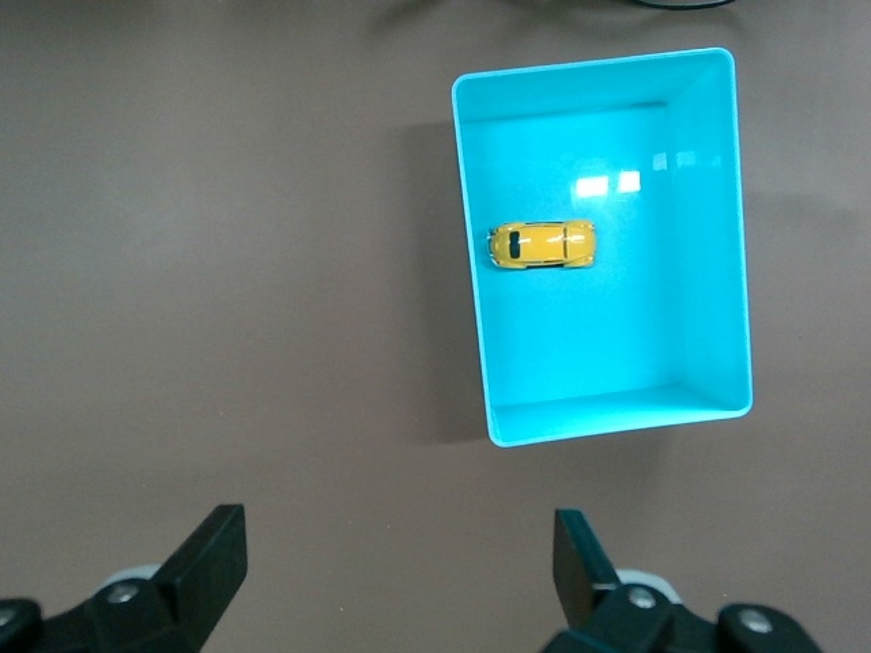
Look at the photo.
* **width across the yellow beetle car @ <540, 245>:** 4.2 centimetres
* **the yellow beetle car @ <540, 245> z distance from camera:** 51.3 centimetres
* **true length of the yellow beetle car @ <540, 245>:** 10.3 centimetres
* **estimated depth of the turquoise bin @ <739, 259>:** 44.3 centimetres
